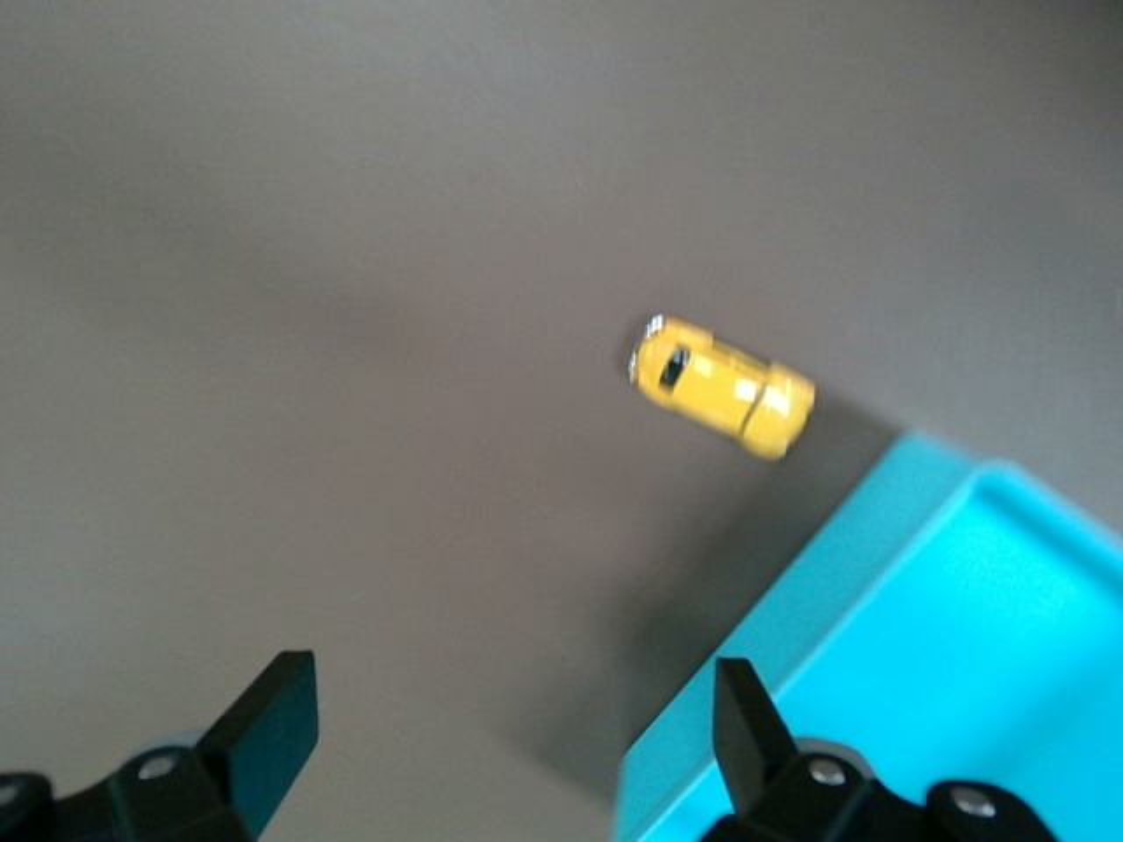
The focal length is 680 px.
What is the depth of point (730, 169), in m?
0.379
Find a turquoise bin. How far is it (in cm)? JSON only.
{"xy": [941, 632], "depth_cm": 43.3}
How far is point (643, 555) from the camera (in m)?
0.440
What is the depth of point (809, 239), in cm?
38.6
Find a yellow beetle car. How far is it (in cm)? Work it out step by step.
Position in the image: (695, 376)
Edge pixels: (638, 344), (802, 426)
Size in the image = √((802 − 638)² + (426 − 344)²) = 183 px
Actual size ≈ 10.6 cm
Distance = focal length × actual size / size in the image = 680 × 10.6 / 183 = 39.4 cm
